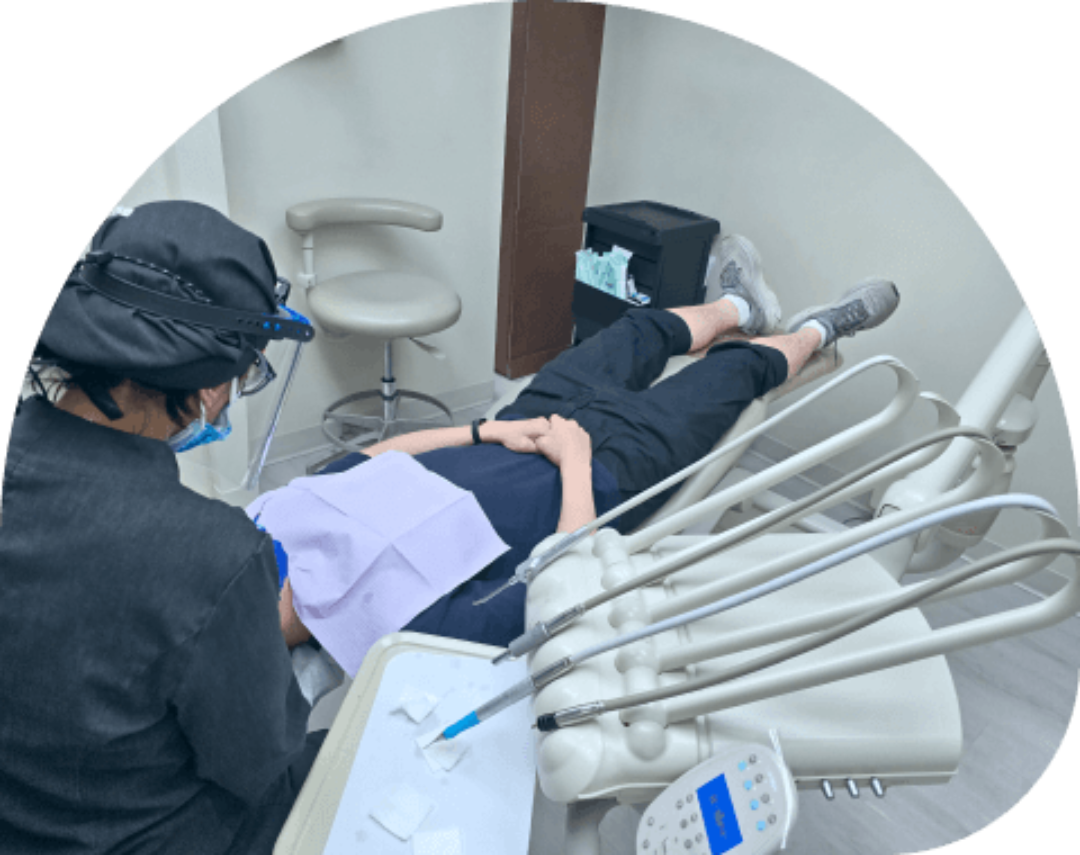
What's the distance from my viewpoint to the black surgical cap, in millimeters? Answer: I'd say 862 mm.
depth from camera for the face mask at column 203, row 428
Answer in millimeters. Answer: Estimated at 974 mm.
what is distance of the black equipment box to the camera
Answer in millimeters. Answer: That's 1813 mm.
